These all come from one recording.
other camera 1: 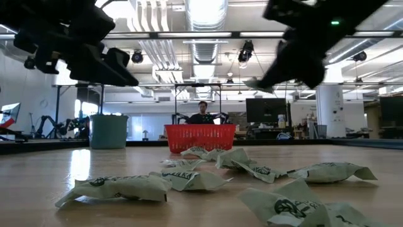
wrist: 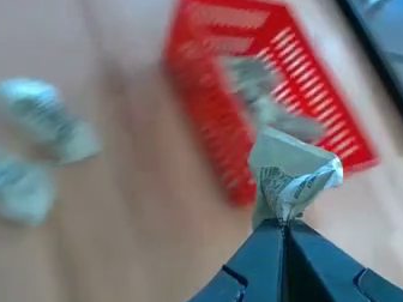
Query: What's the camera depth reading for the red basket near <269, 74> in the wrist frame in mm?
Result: The red basket near <269, 74> in the wrist frame sits about 297 millimetres away.
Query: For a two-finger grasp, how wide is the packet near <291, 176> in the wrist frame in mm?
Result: About 25 millimetres, judging by the image.
